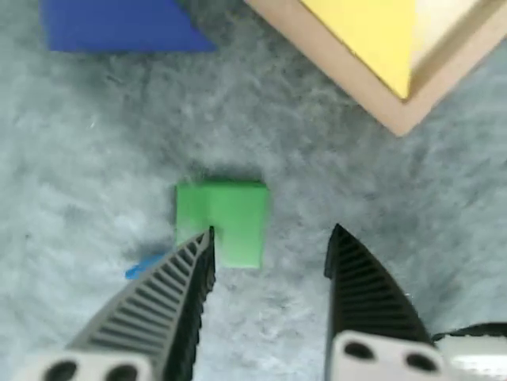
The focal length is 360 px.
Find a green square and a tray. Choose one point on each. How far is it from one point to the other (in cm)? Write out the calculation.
Green square: pixel (223, 223), depth: about 15.0 cm
Tray: pixel (396, 111), depth: about 13.4 cm
Difference in the image plane: about 7.8 cm
Depth difference = 15.0 - 13.4 = 1.6 cm
Total distance = sqrt(difference in the image plane^2 + depth difference^2) = sqrt(7.8^2 + 1.6^2) = 8.0 cm
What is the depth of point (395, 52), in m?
0.12
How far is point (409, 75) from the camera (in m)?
0.13
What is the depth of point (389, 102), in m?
0.13
